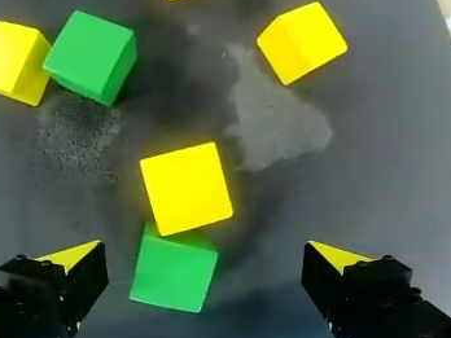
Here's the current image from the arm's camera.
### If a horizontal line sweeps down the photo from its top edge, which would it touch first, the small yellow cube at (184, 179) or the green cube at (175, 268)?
The small yellow cube

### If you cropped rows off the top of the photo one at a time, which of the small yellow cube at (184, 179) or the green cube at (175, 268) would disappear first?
The small yellow cube

